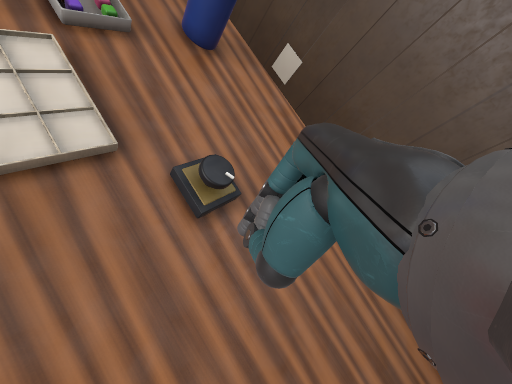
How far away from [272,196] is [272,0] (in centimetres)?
195.8

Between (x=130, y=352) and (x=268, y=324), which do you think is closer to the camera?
(x=130, y=352)

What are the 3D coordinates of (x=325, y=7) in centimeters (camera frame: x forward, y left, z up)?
(138.3, -42.3, 112.4)

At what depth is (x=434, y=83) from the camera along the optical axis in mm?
1180

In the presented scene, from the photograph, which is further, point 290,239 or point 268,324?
point 268,324

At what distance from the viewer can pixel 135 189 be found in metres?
0.348

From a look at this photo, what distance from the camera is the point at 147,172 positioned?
0.370 m

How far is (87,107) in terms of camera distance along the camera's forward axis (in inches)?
13.64

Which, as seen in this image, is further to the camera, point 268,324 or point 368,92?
point 368,92

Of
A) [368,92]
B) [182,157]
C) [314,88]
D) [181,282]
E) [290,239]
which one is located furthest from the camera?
[314,88]

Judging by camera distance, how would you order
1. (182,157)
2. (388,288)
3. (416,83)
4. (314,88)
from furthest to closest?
(314,88) > (416,83) > (182,157) > (388,288)

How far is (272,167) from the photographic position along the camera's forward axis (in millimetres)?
539

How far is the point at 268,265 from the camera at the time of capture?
0.353ft

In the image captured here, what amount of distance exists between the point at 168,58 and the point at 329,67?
129.0 cm

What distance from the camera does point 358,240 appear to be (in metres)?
0.065

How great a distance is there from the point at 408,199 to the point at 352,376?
49.4 cm

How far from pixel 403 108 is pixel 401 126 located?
10.0cm

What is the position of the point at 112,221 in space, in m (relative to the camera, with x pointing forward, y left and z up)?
(0.312, 0.197, -0.041)

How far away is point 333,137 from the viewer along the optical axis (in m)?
0.100

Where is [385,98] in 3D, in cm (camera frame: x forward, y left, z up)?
(134.3, -76.6, 55.3)

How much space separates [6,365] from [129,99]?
1.269ft

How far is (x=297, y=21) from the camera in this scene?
1.517 meters

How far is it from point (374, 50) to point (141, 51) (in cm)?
133.2
